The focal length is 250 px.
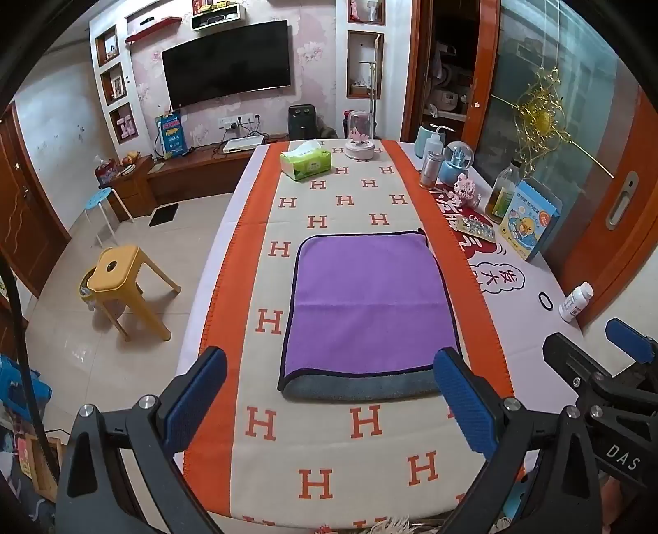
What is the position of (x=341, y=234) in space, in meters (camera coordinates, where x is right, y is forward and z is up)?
(0.032, 0.551, 0.096)

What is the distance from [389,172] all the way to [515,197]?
411mm

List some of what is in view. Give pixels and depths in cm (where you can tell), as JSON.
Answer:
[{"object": "blue box", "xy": [530, 217], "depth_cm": 45.9}, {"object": "H-patterned table runner", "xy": [358, 427], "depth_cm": 31.0}, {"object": "glass dome", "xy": [359, 138]}, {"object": "purple towel", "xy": [368, 304], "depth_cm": 43.7}, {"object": "green tissue box", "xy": [306, 162], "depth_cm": 69.0}, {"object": "yellow stool", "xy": [123, 284], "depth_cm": 87.4}]

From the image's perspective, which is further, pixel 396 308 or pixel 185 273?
pixel 185 273

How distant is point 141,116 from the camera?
1511 millimetres

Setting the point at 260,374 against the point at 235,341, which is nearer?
the point at 260,374

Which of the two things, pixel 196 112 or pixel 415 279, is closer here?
pixel 415 279

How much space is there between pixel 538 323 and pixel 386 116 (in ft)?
6.62

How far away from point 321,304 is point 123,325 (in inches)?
61.00

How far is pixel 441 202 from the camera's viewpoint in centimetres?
65.2

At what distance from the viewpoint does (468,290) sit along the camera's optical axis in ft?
1.50

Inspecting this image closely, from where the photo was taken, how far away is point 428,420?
30.9cm

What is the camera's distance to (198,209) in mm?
1907

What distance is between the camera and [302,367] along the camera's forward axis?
0.37 meters

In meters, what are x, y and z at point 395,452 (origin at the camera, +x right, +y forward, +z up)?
(0.096, 0.283, -0.243)

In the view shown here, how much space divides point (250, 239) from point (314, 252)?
156 millimetres

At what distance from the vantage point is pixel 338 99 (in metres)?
1.71

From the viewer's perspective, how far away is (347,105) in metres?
1.74
